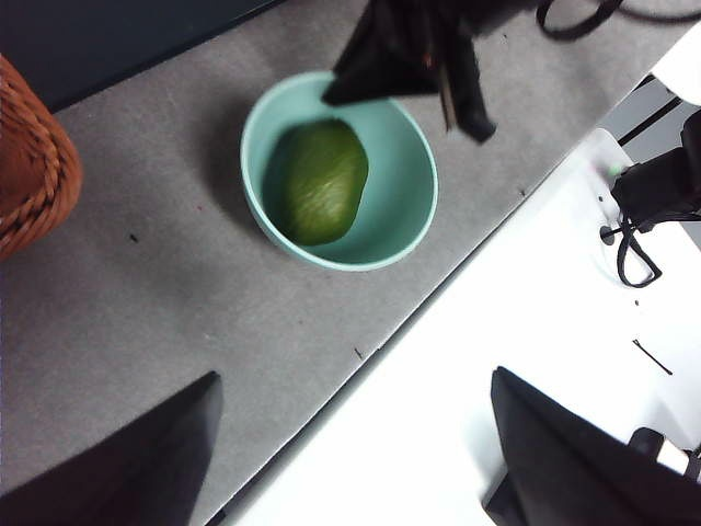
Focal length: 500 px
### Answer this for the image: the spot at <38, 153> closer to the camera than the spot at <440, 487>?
yes

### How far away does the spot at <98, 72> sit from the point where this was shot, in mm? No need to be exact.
approximately 305 mm

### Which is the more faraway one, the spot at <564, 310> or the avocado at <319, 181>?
the spot at <564, 310>

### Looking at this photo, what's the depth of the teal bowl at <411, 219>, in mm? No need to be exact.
approximately 325 mm

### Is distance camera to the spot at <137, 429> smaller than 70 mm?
no

